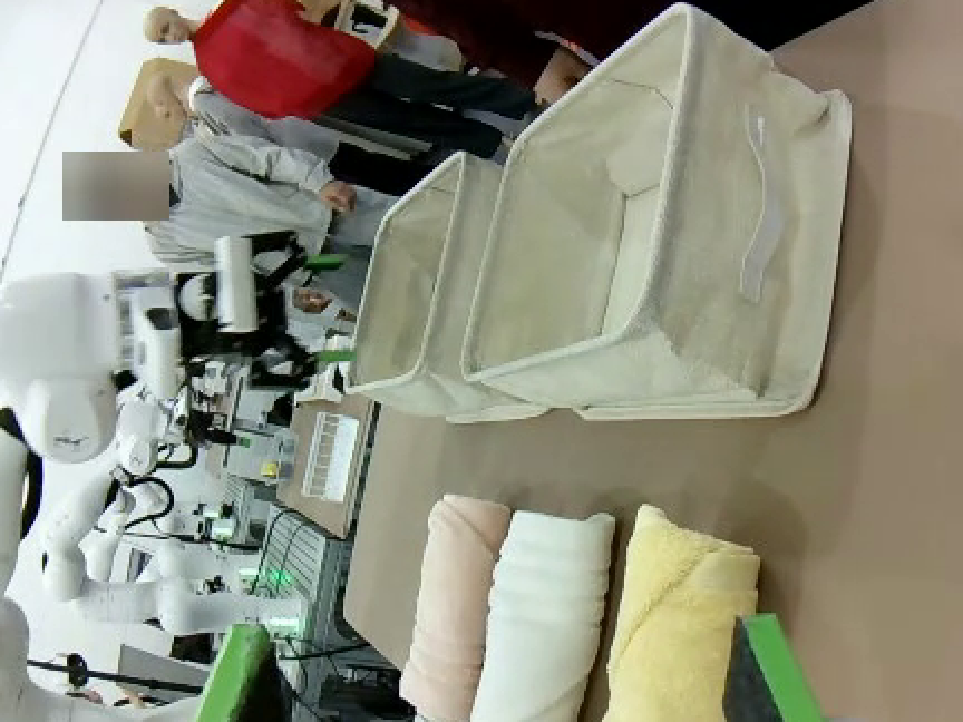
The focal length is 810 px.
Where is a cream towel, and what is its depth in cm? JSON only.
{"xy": [553, 564], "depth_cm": 57.4}
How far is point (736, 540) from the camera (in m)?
0.49
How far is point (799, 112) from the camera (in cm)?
47.0
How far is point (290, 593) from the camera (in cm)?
228.4
